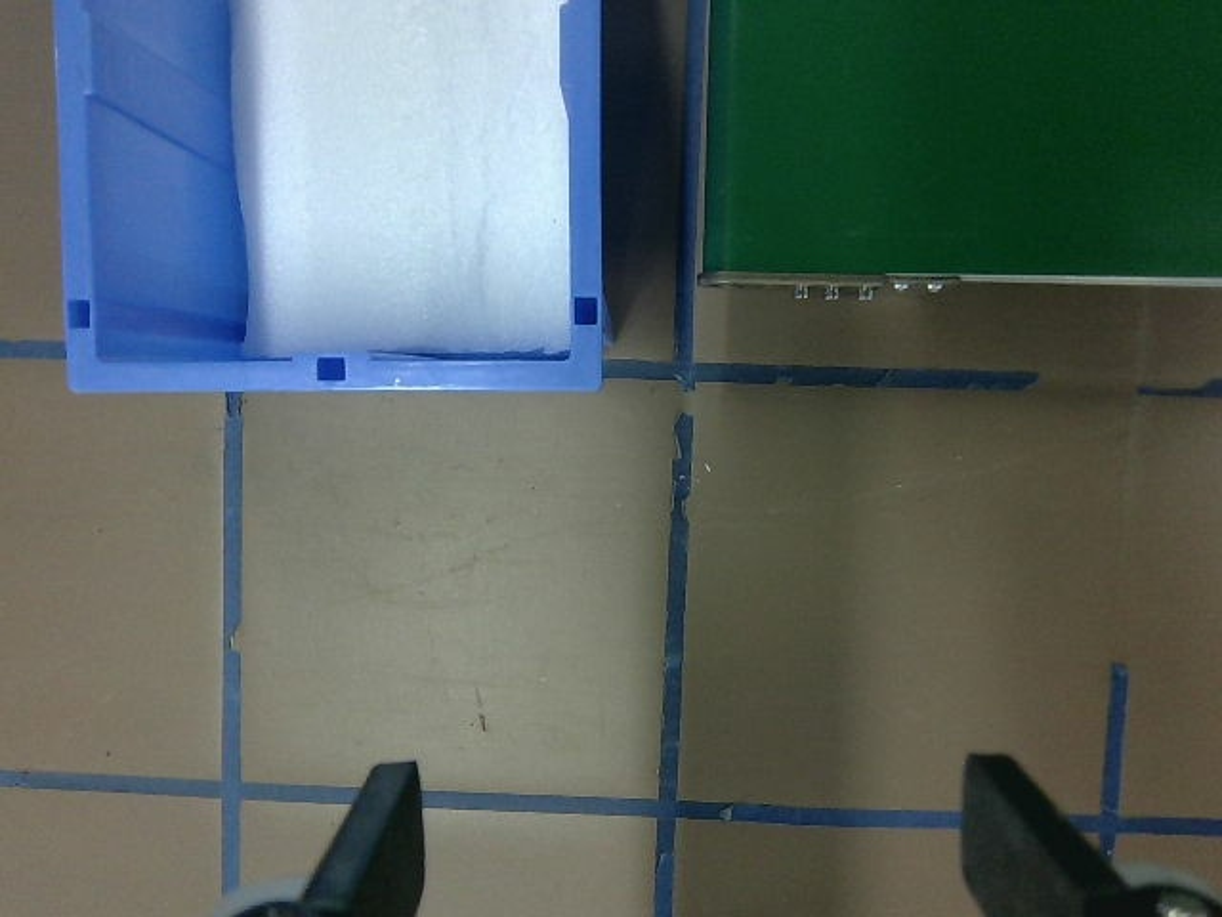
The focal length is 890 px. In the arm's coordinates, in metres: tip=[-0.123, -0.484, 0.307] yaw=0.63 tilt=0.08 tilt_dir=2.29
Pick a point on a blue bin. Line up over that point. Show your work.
Blue bin: pixel (155, 247)
Going straight down, the gripper lands at: (649, 550)
Offset right in the picture ≈ -0.206 m
Offset up in the picture ≈ 0.144 m
Picture right, in the arm's axes = (cos(yaw), sin(yaw)) = (cos(0.63), sin(0.63)) = (0.808, 0.589)
Picture up, in the arm's axes = (-sin(yaw), cos(yaw)) = (-0.589, 0.808)
Move = offset right × picture right + offset up × picture up = -0.206 × (0.808, 0.589) + 0.144 × (-0.589, 0.808) = (-0.251, -0.005) m
Goal = tip + move = (-0.123, -0.484) + (-0.251, -0.005) = (-0.374, -0.489) m
Length of the move = √((-0.251)² + (-0.005)²) = 0.251 m
Lined up to begin with (within 0.02 m)? 0.251 ≥ 0.02, so no
